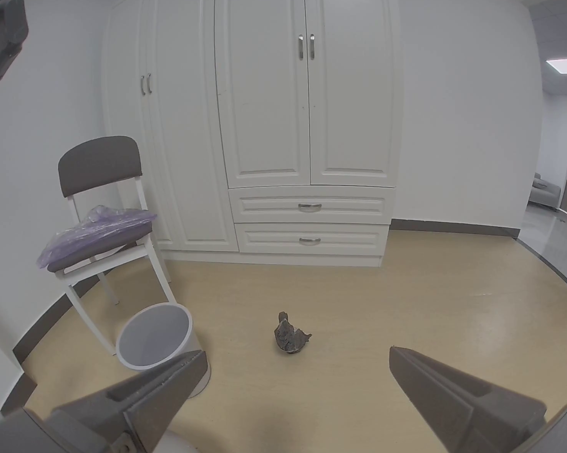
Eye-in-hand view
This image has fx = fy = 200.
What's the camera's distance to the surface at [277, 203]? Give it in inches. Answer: The depth is 37.8 in.
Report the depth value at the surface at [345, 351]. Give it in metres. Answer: Somewhere near 0.579 m.
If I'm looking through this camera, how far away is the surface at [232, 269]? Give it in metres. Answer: The depth is 1.109 m.
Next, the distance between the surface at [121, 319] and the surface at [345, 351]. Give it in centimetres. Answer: Roughly 102.6 cm.
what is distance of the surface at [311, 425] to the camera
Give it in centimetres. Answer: About 36.6 cm.
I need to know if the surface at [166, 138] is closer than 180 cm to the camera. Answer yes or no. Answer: Yes.
